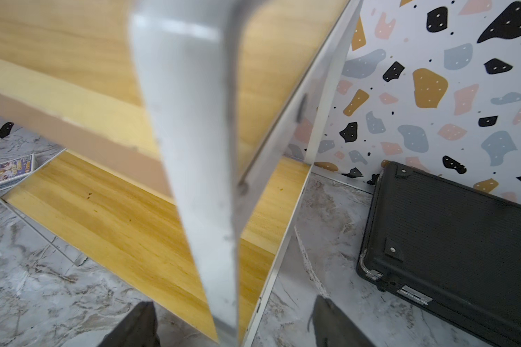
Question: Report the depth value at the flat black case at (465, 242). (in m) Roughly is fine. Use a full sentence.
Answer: From where the picture was taken, the flat black case at (465, 242) is about 0.32 meters away.

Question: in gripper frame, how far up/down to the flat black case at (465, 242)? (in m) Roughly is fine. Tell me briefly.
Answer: Move the gripper 0.13 meters down.

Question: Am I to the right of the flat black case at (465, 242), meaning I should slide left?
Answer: No

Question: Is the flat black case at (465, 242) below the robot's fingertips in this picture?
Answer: No.

